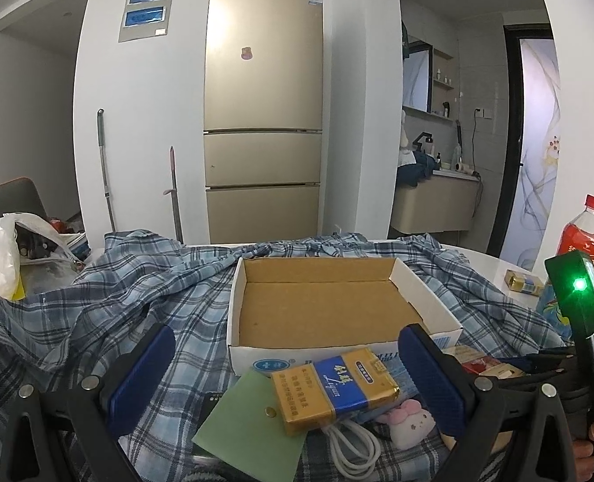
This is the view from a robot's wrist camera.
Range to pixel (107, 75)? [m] Estimated at 1.109 m.
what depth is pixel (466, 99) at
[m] Looks like 1.720 m.
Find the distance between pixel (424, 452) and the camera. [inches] Estimated at 5.8 in.
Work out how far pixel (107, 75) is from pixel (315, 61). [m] They're about 1.262 m apart.
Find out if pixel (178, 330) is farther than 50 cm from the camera nope
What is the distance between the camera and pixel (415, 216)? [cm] Roughly 153.8 cm.
